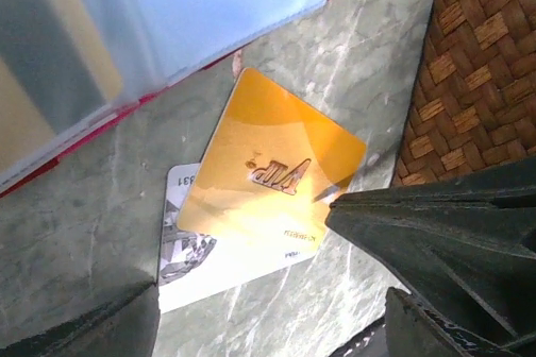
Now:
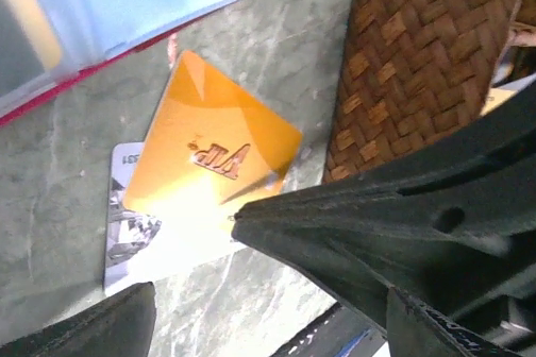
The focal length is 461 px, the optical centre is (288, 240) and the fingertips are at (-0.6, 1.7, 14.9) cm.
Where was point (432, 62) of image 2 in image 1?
out of view
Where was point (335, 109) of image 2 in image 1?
[409, 114]
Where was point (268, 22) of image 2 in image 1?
[340, 28]
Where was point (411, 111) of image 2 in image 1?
[510, 119]
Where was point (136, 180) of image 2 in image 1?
[191, 200]
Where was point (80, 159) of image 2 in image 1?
[140, 181]
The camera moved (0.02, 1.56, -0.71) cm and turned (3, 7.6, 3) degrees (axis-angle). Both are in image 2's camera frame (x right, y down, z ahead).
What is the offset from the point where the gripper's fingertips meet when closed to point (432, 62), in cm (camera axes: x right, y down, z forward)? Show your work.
In image 1: out of view, so can't triangulate
Depth ≈ 18.9 cm
Right of the camera = (x − centre x) × depth / focal length = (432 − 288) × 18.9 / 461 = 5.9 cm
Down from the camera = (y − centre y) × depth / focal length = (62 − 240) × 18.9 / 461 = -7.3 cm
From the fingertips = (right, down, depth) − fingertips = (5.9, -7.3, 18.9) − (-0.6, 1.7, 14.9) = (6.5, -9.0, 4.0) cm
Between the fingers? no
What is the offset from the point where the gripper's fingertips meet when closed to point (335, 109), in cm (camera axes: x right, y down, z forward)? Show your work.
In image 1: (409, 114)
Lens distortion: small
Corrected for the turn = (409, 114) rotated by (-3, -7.6, -3) degrees = (339, 138)
Disparity in y = 138 − 109 = 29 px
Pixels from centre = 138 − 240 = -102 px
Depth = (focal length × move down − pixels from centre × move ahead) / disparity = (461 × 1.56 − (-102) × (-0.71)) / 29 = (719.16 − 72.42) / 29 = 646.74 / 29 = 22.3 cm
Right of the camera = (x − centre x) × depth / focal length = (335 − 288) × 22.3 / 461 = 2.3 cm
Down from the camera = (y − centre y) × depth / focal length = (109 − 240) × 22.3 / 461 = -6.3 cm
From the fingertips = (right, down, depth) − fingertips = (2.3, -6.3, 22.3) − (-0.6, 1.7, 14.9) = (2.9, -8.0, 7.4) cm
Between the fingers? no
